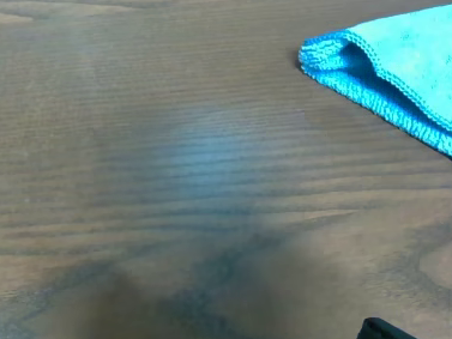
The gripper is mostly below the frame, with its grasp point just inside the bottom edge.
### With respect to the gripper, is the cloth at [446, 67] located on the left or on the right? Tell me briefly.
Right!

### How far ahead, along the approach direction, is the cloth from the gripper fingers? No need to be exact. Tell me briefly.
Close to 7 inches.

### How should the TCP move vertically in its camera image, up or down, to point straight at the cloth? Tell me briefly.
Up from the camera's view.

